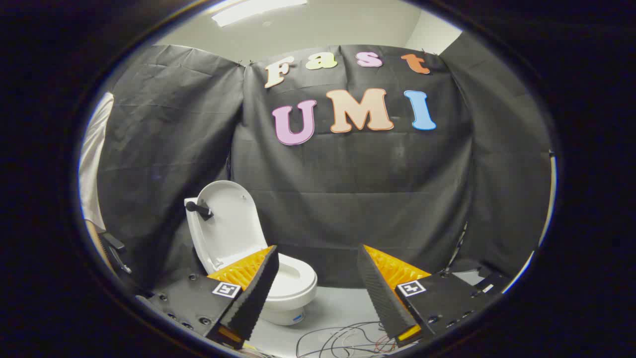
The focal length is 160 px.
Q1. distance from camera to the small black handle in centimeters? Format: JSON
A1. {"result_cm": 49.1}

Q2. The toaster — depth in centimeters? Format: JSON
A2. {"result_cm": null}

Q3. Depth of the small white toilet from the viewer in centimeters? Format: JSON
A3. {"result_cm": 41.9}

